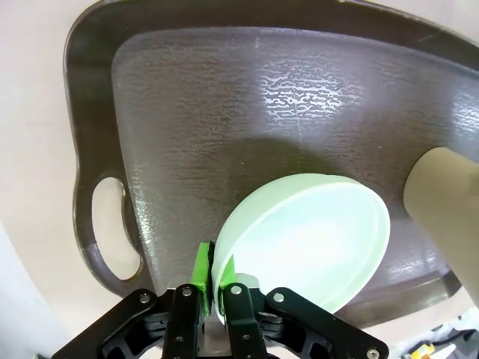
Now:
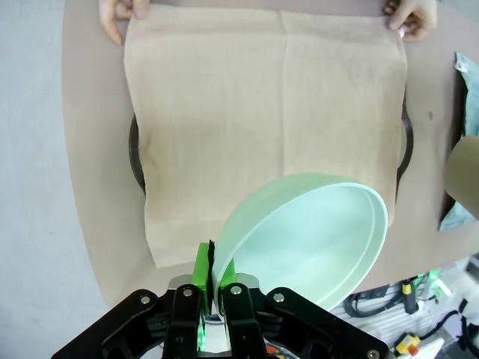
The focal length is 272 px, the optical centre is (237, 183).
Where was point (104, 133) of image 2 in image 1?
[40, 191]
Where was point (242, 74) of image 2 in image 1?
[314, 78]
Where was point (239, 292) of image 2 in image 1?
on the gripper
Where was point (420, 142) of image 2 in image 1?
out of view
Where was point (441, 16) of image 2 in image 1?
out of view
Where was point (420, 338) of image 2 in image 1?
[434, 344]
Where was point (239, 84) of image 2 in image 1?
[304, 101]
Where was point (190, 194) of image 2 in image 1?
hidden
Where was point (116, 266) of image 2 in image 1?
hidden
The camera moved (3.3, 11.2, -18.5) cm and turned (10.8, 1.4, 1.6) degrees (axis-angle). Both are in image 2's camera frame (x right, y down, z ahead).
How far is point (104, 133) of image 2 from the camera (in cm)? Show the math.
Match in image 1: (40, 191)
Lens distortion: too large to triangulate
Depth by eye ≈ 34.7 cm
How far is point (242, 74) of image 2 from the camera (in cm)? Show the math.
Match in image 1: (314, 78)
Lens distortion: too large to triangulate
Depth by eye ≈ 34.4 cm
